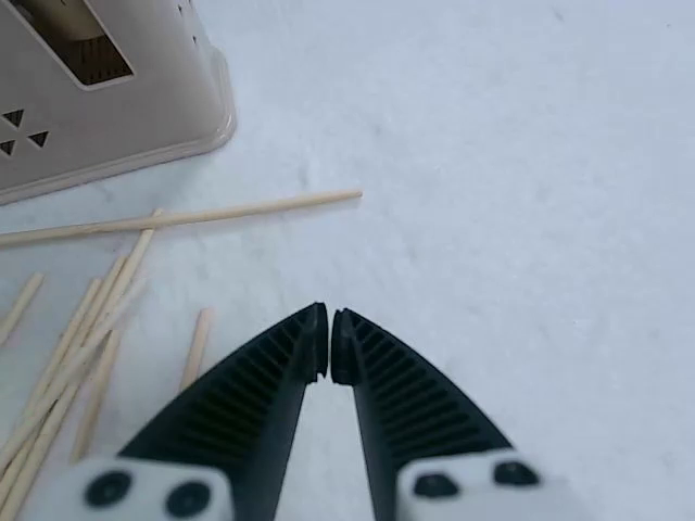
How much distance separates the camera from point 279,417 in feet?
0.324

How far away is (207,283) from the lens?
226mm

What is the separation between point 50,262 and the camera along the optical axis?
23.9 cm

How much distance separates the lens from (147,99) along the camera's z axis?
215mm

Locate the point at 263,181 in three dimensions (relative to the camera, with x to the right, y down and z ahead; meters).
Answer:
(-0.048, -0.040, 0.244)

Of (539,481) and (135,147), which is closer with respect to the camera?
(539,481)

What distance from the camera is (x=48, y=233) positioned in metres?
0.244

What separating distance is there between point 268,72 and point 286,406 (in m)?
0.219

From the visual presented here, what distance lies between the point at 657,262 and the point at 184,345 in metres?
0.206

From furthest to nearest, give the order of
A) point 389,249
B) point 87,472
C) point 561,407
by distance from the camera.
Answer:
point 389,249 > point 561,407 > point 87,472

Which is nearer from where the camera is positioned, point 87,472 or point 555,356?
point 87,472

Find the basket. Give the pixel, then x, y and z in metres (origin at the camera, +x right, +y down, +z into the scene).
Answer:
(99, 98), at (-0.110, -0.069, 0.209)

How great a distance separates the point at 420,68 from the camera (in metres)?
0.262

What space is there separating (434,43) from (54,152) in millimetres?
200

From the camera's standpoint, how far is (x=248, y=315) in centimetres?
21.8

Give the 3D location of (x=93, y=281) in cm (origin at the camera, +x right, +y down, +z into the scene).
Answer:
(-12.5, 1.0, 23.2)

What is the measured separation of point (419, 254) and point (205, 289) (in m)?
0.099

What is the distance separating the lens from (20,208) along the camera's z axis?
0.253 meters
